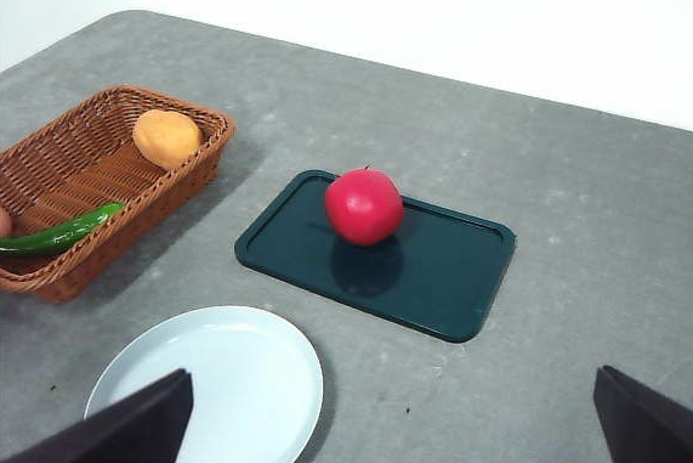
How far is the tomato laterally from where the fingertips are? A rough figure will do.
1 inch to the left

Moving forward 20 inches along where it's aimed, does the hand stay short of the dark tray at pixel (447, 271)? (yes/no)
no

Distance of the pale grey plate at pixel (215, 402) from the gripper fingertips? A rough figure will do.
15 inches

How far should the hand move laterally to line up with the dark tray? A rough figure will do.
2 inches to the right

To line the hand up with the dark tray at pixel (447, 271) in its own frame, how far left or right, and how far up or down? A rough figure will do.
2 inches to the right, then 6 inches down

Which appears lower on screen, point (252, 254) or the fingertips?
the fingertips

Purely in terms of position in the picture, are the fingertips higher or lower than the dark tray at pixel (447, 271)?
lower

